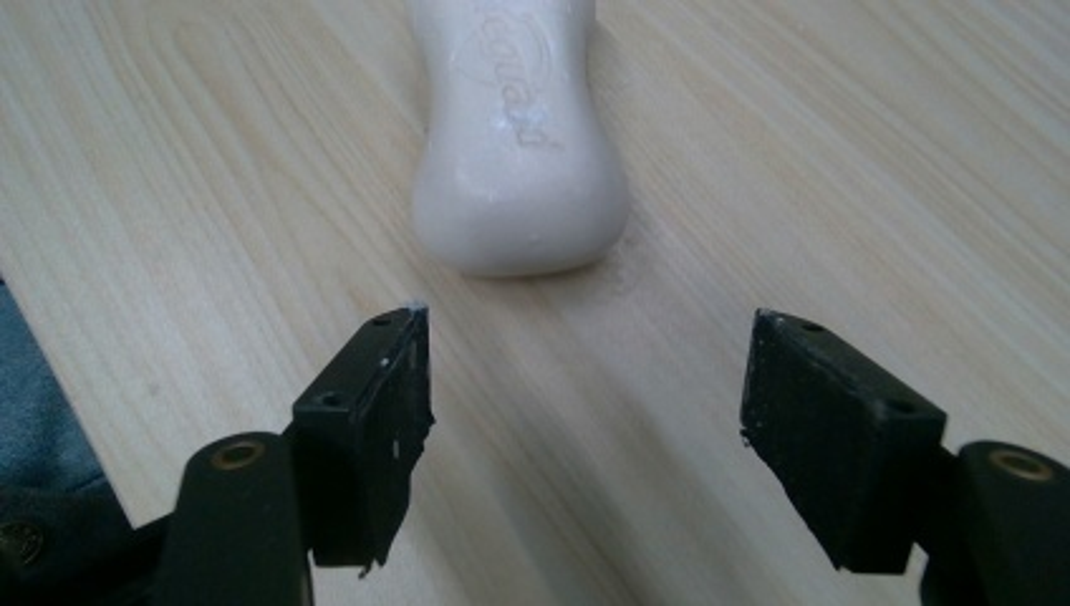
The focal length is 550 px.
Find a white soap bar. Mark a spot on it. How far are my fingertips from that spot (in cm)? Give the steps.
Where the fingertips would meet: pixel (577, 334), depth ≈ 11.2 cm
White soap bar: pixel (521, 190), depth ≈ 11.8 cm
Ahead = object depth − fingertip depth = 11.8 − 11.2 = 0.6 cm
Right of the fingertips ≈ -1.2 cm
Down from the fingertips ≈ -3.1 cm
Distance = √(ahead² + right² + down²) = √(0.6² + (-1.2)² + (-3.1)²) = 3.4 cm
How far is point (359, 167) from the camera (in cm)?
15.4
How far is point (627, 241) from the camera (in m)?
0.150
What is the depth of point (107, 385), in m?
0.133
